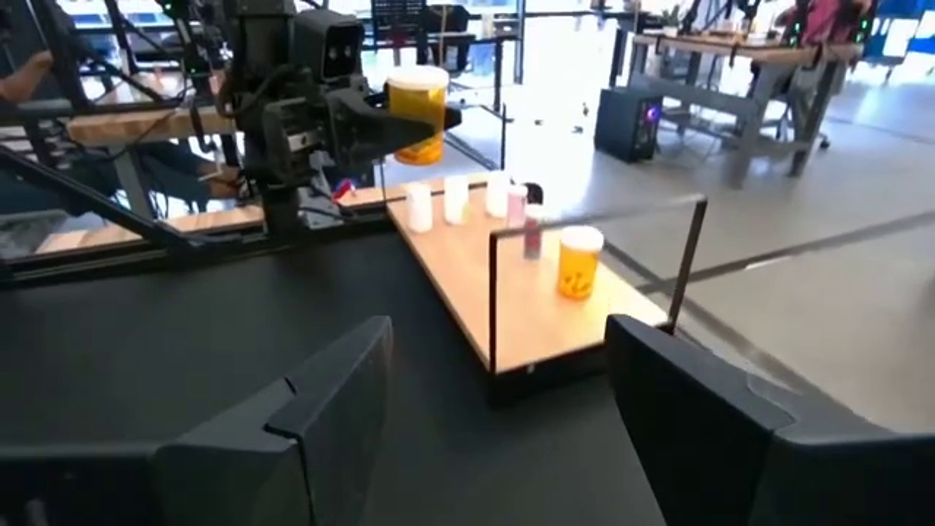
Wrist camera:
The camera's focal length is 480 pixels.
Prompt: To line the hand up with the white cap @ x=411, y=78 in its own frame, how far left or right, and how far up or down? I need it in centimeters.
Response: left by 5.6, up by 5.8

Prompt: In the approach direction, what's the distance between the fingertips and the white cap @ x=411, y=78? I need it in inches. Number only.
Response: 12.6

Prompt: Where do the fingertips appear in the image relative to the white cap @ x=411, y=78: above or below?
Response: below

